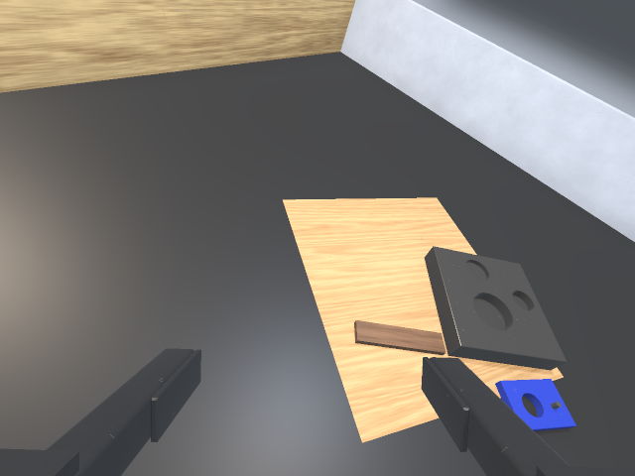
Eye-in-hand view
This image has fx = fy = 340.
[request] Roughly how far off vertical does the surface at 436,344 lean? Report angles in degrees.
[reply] 90 degrees
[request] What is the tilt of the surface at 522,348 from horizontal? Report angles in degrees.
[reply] 0 degrees
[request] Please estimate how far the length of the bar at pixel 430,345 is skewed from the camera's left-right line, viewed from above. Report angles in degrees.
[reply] 1 degree
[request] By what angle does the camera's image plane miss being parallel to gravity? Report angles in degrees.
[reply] 46 degrees
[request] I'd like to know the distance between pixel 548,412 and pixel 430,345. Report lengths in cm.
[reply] 13 cm
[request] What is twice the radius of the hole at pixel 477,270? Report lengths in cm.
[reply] 3 cm
